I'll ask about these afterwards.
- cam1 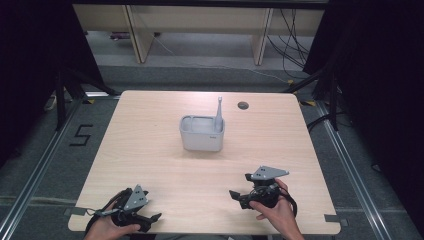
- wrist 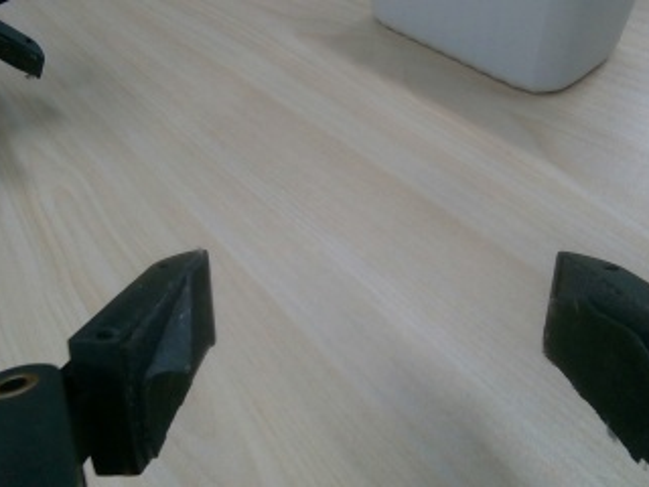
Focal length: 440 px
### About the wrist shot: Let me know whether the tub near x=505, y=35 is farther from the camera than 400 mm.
No

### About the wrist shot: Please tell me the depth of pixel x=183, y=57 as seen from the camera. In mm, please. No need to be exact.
Estimated at 299 mm.

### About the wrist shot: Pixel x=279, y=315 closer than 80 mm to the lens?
No

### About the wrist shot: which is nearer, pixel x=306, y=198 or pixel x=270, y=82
That's pixel x=306, y=198.

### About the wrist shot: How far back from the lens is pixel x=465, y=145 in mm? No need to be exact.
Roughly 211 mm.

